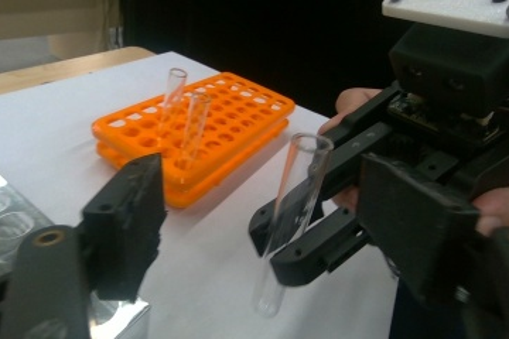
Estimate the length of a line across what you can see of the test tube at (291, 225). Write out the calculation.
Physical size ≈ 1.4 cm
Endpoints: (271, 220), (305, 229)
Size in pixels = √((305 - 271)² + (229 - 220)²) = 35 px
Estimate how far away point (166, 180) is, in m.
0.267
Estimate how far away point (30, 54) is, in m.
2.020
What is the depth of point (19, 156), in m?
0.311
